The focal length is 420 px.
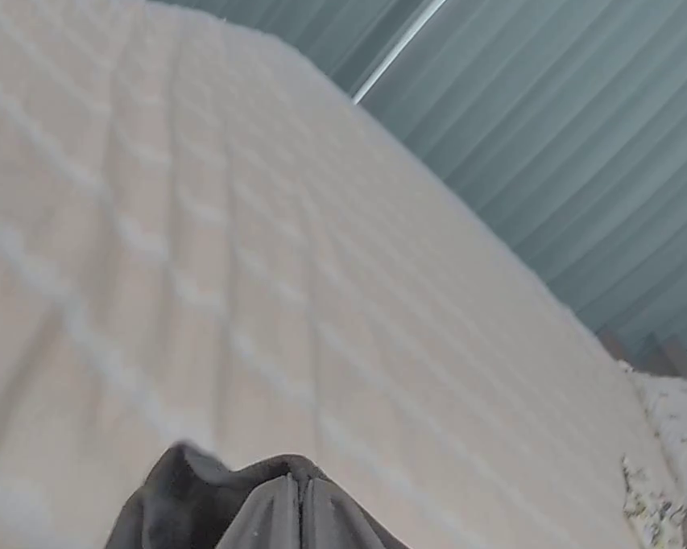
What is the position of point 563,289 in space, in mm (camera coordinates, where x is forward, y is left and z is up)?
(1670, -926, -62)

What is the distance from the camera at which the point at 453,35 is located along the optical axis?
1.363 metres

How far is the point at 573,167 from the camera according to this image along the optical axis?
1464 mm

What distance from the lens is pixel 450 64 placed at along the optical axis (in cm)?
140.9

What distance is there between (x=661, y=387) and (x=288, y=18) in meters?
1.896

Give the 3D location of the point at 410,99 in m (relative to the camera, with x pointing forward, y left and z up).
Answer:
(1.487, -0.256, 0.647)

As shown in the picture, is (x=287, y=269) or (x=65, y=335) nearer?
(x=65, y=335)

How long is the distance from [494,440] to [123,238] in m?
0.370

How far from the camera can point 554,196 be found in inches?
60.02

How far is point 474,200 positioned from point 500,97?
0.399m

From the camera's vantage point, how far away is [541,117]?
1420mm

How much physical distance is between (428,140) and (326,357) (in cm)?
140.0

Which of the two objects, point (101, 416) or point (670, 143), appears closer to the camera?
point (101, 416)

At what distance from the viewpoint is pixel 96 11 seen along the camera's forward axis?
1.435 feet

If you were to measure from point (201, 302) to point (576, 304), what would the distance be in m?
1.813

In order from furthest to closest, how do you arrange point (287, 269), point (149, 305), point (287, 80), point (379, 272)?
point (287, 80), point (379, 272), point (287, 269), point (149, 305)

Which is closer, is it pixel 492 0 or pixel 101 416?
pixel 101 416

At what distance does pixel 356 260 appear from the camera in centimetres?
44.4

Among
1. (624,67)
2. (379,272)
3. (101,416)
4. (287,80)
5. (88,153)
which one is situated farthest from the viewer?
(624,67)

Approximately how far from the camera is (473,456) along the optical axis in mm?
343

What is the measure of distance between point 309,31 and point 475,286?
4.104 ft

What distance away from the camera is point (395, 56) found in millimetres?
1429

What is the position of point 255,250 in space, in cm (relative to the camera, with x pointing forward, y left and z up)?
(32.6, 6.9, 1.9)
